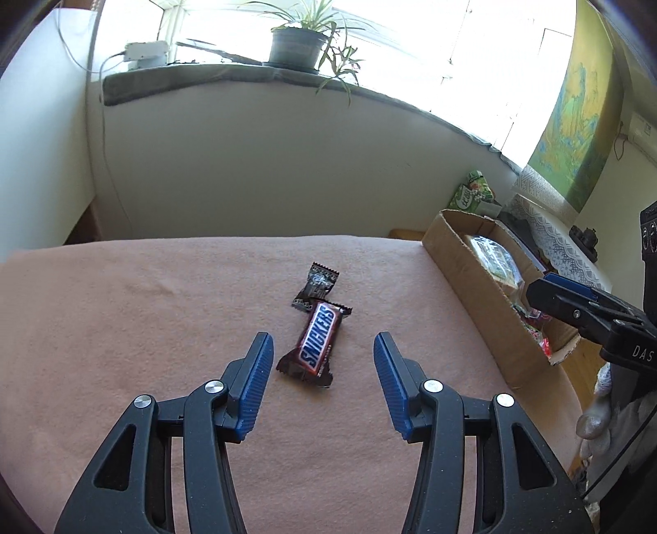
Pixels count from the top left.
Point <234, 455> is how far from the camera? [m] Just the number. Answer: 0.125
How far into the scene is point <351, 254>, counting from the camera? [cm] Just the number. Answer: 29.6
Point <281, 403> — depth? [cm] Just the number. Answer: 16.1
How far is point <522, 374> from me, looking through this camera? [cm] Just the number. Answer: 19.0
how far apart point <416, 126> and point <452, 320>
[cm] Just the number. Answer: 60.1
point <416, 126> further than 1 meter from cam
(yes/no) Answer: no
